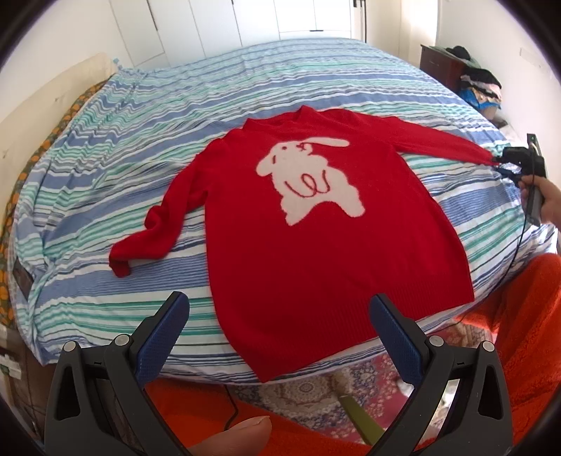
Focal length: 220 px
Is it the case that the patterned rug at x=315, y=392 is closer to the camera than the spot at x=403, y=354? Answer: Nope.
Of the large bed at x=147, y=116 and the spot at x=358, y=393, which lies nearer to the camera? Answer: spot at x=358, y=393
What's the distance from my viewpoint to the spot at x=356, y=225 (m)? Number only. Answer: 0.268
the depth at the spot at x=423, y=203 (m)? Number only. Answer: 0.271
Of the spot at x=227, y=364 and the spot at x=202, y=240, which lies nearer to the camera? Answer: spot at x=227, y=364
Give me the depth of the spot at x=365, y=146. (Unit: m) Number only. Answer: 0.357
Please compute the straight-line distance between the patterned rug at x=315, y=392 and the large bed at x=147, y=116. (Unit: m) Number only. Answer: 1.126
